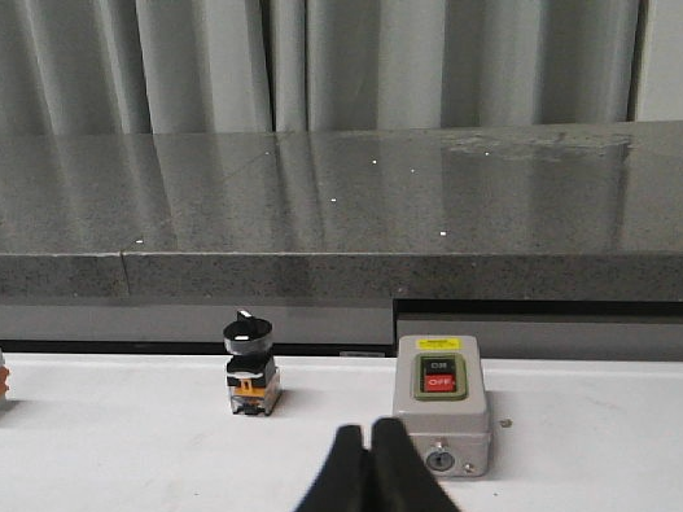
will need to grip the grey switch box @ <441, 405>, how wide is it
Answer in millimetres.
Probably around 56 millimetres.

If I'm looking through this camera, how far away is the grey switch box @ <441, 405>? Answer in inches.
Its depth is about 15.1 inches.

